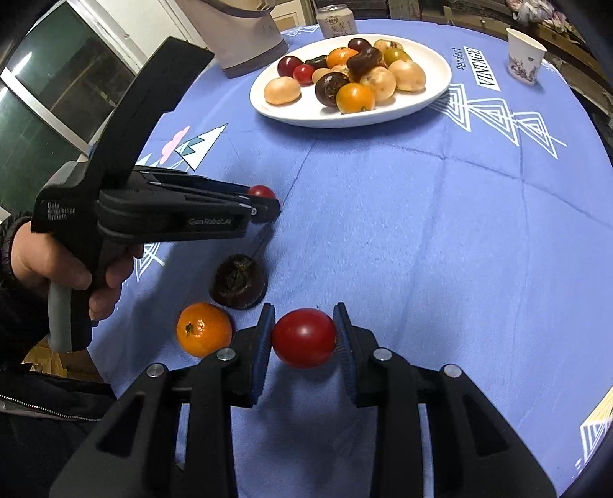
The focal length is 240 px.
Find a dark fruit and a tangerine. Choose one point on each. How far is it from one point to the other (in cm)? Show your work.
Dark fruit: at (238, 281), depth ~ 17.2 cm
Tangerine: at (204, 329), depth ~ 15.6 cm
Gap across the image ~ 4.3 cm
Depth gap = 17.2 - 15.6 = 1.6 cm
Total distance = sqrt(gap across the image**2 + depth gap**2) = sqrt(4.3**2 + 1.6**2) = 4.6 cm
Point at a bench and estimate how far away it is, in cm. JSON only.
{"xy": [422, 236], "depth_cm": 15.6}
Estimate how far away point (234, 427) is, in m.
0.145
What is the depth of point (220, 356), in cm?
7.5
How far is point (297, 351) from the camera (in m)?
0.101
